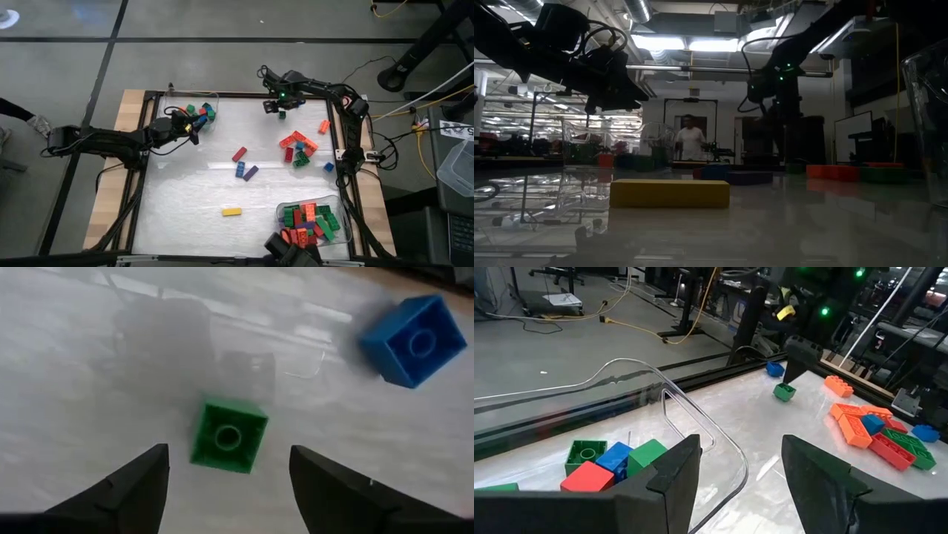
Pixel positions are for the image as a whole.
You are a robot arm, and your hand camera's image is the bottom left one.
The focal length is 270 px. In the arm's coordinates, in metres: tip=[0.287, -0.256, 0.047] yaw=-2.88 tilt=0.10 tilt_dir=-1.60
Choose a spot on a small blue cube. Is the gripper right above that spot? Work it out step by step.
Small blue cube: pixel (413, 329)
Spot straight below the gripper: (225, 434)
Error right in the image: about 0.090 m
Error up in the image: about 0.051 m
Image right, in the arm's axes = (cos(yaw), sin(yaw)) = (cos(-2.88), sin(-2.88)) = (-0.966, -0.259)
Image up, in the arm's axes = (-sin(yaw), cos(yaw)) = (0.259, -0.966)
Move = error right * image right + error up * image up = 0.090 * (-0.966, -0.259) + 0.051 * (0.259, -0.966) = (-0.074, -0.073) m
Target = tip + move = (0.287, -0.256) + (-0.074, -0.073) = (0.213, -0.329) m
Distance to move = sqrt((-0.074)^2 + (-0.073)^2) = 0.104 m
Lined up (within 0.02 m)? 0.104 >= 0.02, so no
